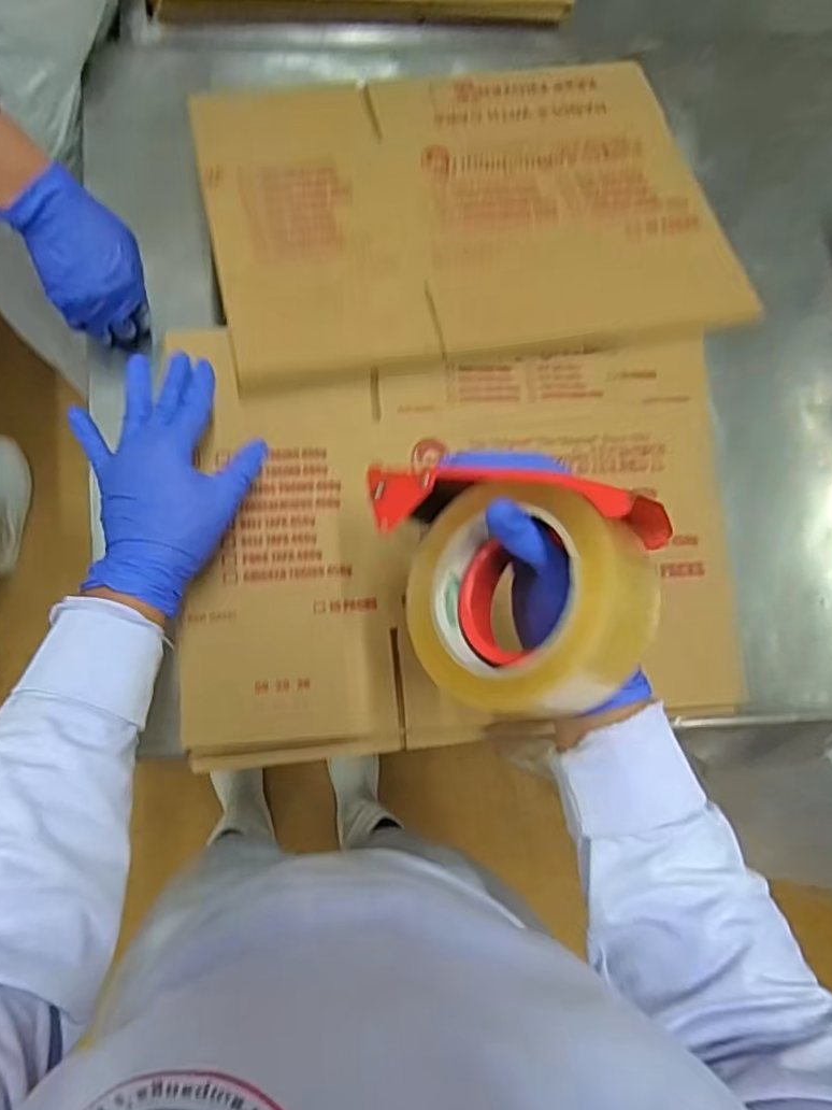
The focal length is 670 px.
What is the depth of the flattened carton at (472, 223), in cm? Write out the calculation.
Opposite edges: (211, 250), (703, 189)
Physical size: about 40.9 cm
Size in pixels = sqrt((703 - 211)^2 + (250 - 189)^2) = 496 px
Distance = focal length * physical size / size in pixels = 670 * 40.9 / 496 = 55.2 cm
